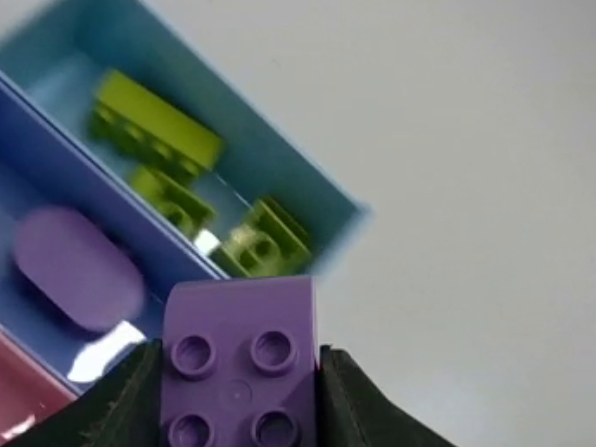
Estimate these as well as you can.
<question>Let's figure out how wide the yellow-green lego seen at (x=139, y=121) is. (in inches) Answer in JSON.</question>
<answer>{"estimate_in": 1.2}</answer>
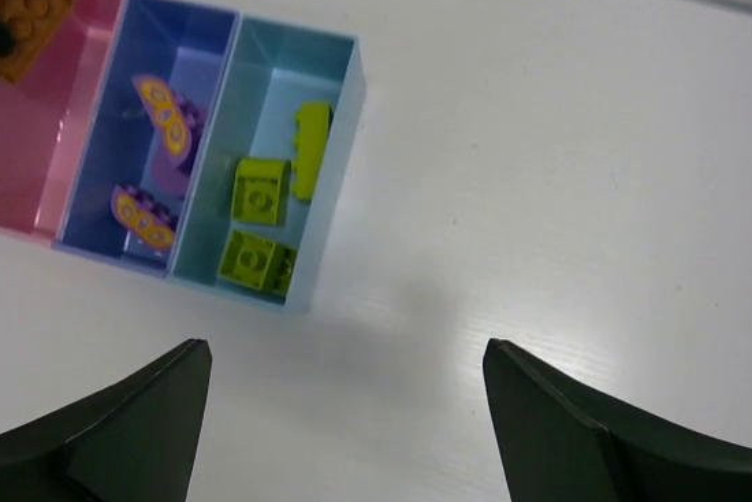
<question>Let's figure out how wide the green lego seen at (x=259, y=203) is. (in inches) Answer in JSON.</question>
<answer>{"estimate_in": 1.4}</answer>
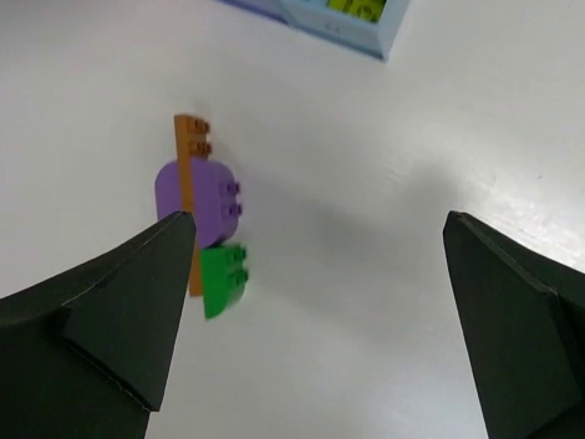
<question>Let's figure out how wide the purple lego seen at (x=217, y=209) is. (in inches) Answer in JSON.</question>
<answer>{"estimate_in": 1.2}</answer>
